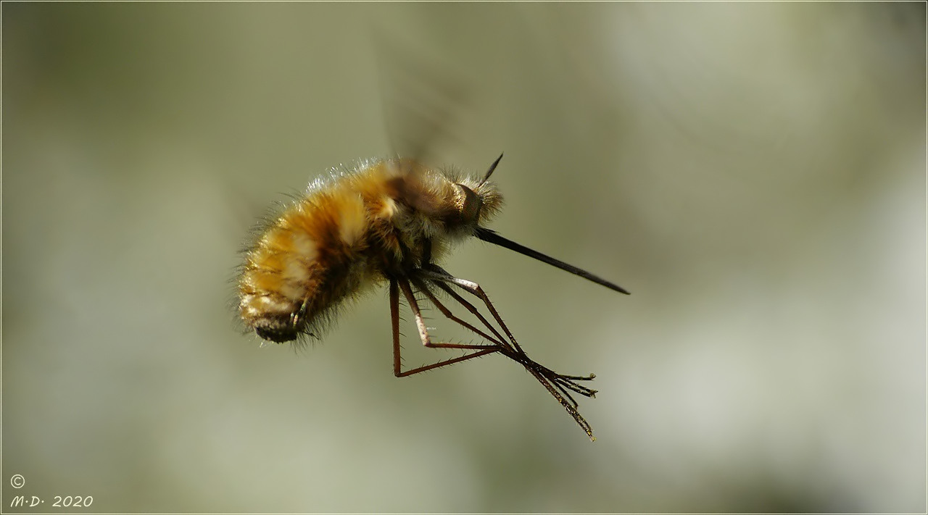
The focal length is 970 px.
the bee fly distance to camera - 3.7cm
